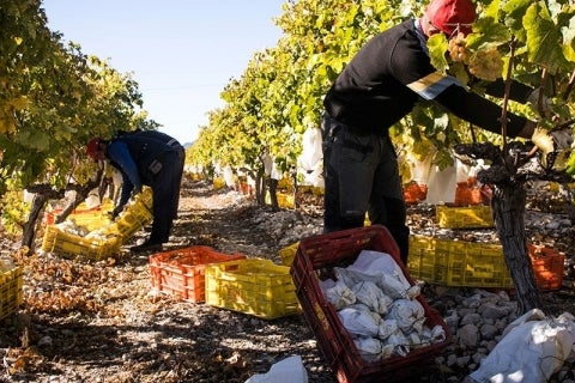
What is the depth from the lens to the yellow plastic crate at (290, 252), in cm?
587.1
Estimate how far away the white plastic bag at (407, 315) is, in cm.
311.7
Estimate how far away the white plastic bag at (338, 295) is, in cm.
309.6
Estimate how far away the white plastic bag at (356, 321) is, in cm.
297.2
